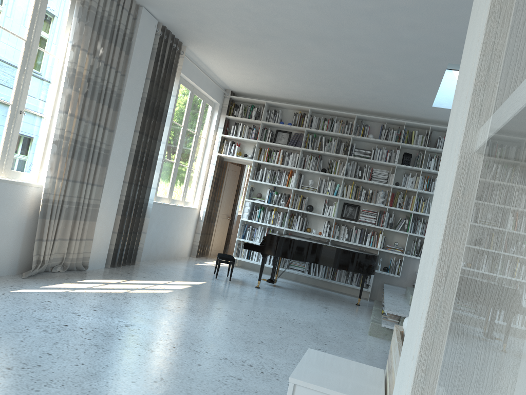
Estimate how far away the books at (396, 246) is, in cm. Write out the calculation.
Edge pixels: (386, 246), (403, 248)
Real size ≈ 30.0 cm
Apparent size = √((403 - 386)² + (248 - 246)²) = 17 px
Focal length ≈ 460 px
Distance = focal length × real size / apparent size = 460 × 30.0 / 17 = 811.8 cm
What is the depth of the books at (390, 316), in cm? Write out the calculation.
Edge pixels: (382, 315), (400, 319)
Real size ≈ 21.7 cm
Apparent size = √((400 - 382)² + (319 - 315)²) = 18 px
Distance = focal length × real size / apparent size = 460 × 21.7 / 18 = 554.6 cm
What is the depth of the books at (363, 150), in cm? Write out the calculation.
Edge pixels: (354, 150), (371, 150)
Real size ≈ 29.9 cm
Apparent size = 371 - 354 = 17 px
Distance = focal length × real size / apparent size = 460 × 29.9 / 17 = 809.1 cm
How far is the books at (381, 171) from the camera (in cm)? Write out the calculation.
Edge pixels: (372, 170), (390, 171)
Real size ≈ 30.4 cm
Apparent size = √((390 - 372)² + (171 - 170)²) = 18 px
Distance = focal length × real size / apparent size = 460 × 30.4 / 18 = 776.9 cm
